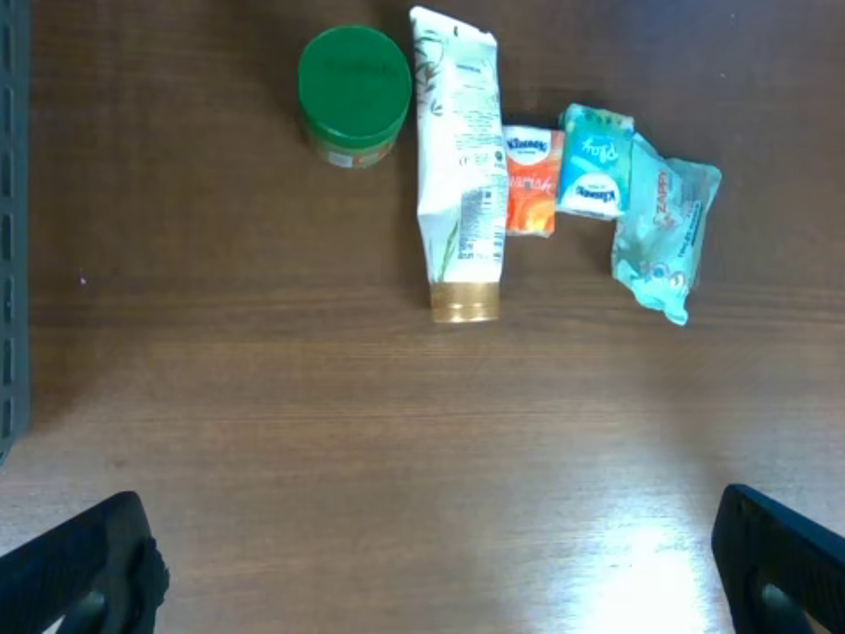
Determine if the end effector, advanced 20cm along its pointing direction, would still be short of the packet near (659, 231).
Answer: yes
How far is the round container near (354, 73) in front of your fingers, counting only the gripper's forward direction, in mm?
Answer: Roughly 286mm ahead of the tips.
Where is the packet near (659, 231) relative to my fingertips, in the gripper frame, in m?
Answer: Go 0.160m right, 0.052m down and 0.326m forward.
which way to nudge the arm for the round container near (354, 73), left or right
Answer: Confirmed: left.
